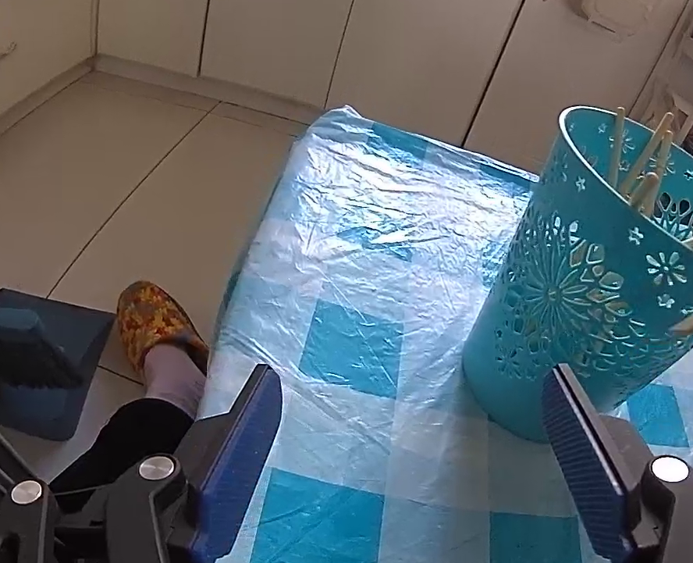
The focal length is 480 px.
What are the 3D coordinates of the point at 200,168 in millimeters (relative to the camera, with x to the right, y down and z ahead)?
(-336, -251, 1040)

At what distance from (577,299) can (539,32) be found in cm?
99.1

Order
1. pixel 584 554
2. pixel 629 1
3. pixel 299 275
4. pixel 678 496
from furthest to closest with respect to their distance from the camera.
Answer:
pixel 629 1, pixel 299 275, pixel 584 554, pixel 678 496

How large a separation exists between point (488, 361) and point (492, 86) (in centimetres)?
98.3

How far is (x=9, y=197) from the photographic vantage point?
33.09 inches

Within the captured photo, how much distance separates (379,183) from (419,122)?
85.6cm

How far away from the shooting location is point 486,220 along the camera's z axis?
0.388 metres

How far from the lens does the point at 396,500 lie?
0.215 meters

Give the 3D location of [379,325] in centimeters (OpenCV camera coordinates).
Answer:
(2.0, 2.6, 29.0)

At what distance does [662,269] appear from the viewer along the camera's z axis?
14.9 centimetres

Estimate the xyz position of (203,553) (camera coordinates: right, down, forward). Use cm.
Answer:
(-2.5, 4.5, 6.8)

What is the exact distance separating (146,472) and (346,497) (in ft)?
0.503

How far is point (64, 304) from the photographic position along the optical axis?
0.700 meters

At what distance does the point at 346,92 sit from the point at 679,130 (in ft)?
2.634

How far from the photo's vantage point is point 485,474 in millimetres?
234

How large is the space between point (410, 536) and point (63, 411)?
1.755ft

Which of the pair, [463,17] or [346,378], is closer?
[346,378]

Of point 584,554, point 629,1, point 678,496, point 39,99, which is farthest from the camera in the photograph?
point 39,99

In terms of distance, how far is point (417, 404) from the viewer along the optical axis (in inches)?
10.12

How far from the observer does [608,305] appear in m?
0.173

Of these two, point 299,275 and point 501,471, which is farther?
point 299,275

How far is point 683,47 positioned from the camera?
77.8cm

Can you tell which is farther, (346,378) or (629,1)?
(629,1)
